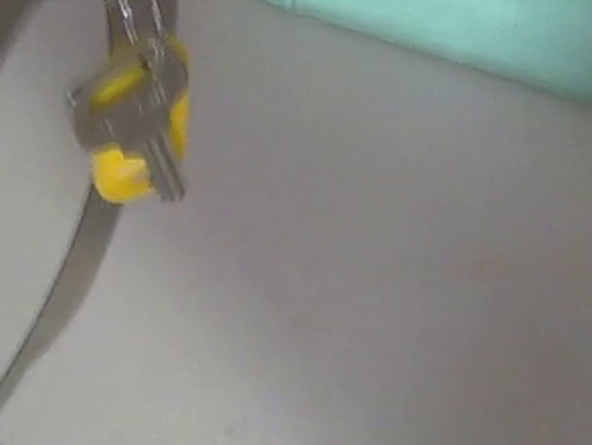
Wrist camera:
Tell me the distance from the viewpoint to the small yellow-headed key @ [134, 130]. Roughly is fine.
0.12 m.
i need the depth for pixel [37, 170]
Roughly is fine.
0.32 m.
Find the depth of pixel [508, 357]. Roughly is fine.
0.31 m.
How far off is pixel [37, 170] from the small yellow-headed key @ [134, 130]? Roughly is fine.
0.22 m.
